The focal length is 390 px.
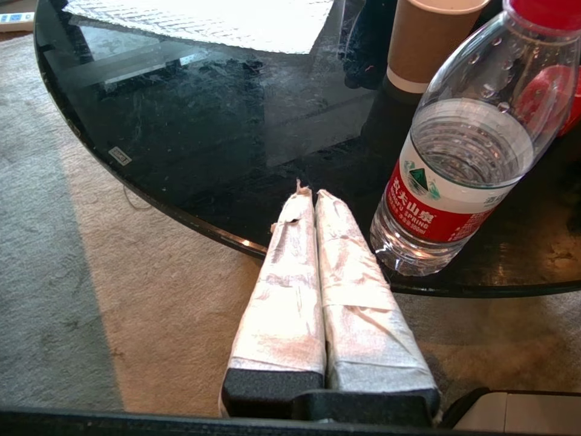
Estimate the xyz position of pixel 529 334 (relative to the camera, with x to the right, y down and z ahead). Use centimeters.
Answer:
(44.3, 21.6, 73.3)

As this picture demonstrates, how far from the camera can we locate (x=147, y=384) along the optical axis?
663 mm

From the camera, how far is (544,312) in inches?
29.78

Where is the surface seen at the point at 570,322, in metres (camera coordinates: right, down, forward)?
(0.526, 0.197, 0.747)

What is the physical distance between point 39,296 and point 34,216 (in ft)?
0.640

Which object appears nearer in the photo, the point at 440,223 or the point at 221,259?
the point at 440,223

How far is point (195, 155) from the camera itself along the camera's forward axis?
1.186 feet

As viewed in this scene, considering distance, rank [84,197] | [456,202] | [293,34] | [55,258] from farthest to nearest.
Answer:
1. [84,197]
2. [55,258]
3. [293,34]
4. [456,202]

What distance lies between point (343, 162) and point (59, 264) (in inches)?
26.67

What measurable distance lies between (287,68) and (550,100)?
0.303 metres

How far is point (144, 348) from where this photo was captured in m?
0.694

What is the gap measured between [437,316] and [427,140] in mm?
624

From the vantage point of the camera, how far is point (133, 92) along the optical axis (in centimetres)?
40.2

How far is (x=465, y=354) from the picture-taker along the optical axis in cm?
71.0

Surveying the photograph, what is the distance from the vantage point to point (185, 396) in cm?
65.4

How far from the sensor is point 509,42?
0.527 feet

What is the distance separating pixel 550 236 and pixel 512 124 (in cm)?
20.3

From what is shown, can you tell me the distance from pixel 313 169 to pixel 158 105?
17.4 centimetres

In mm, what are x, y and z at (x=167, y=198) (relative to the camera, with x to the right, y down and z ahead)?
(-107, -16, 337)

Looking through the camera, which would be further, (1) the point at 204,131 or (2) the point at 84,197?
(2) the point at 84,197

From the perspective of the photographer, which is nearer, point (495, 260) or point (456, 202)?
point (456, 202)

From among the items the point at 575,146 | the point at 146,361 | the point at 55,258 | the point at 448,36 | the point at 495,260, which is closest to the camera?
the point at 495,260

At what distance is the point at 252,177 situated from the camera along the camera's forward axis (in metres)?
0.350
